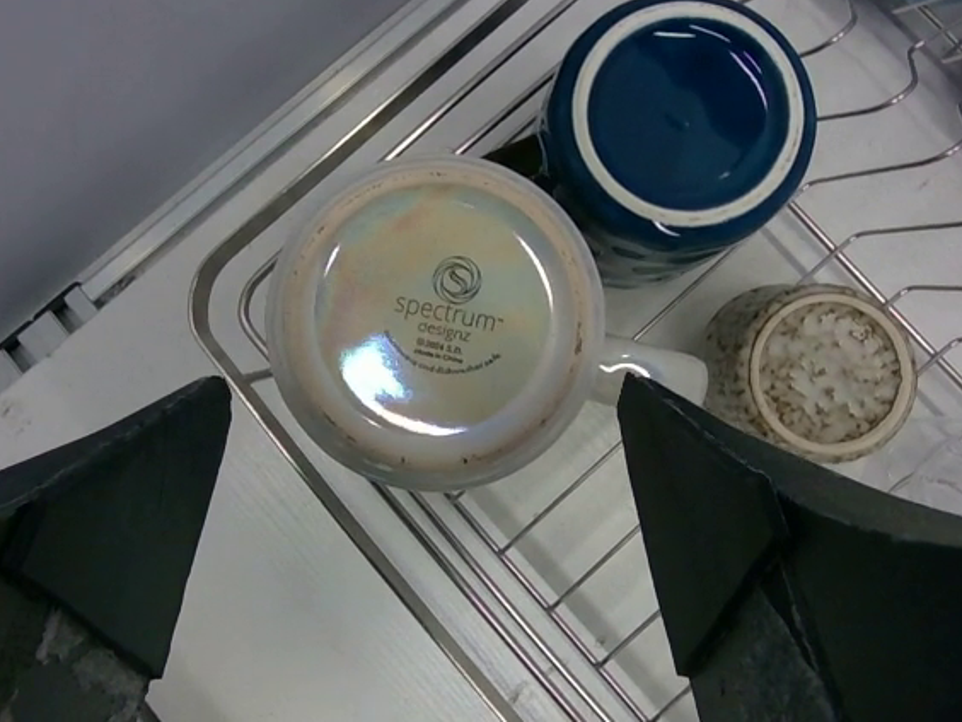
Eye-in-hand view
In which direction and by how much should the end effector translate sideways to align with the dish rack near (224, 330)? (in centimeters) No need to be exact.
10 centimeters left

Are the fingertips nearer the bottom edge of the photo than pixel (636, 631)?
no

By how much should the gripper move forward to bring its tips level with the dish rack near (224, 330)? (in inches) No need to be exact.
roughly 5 inches

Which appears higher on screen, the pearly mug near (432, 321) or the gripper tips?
the pearly mug near (432, 321)

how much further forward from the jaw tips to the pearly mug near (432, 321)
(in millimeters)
roughly 30 millimeters

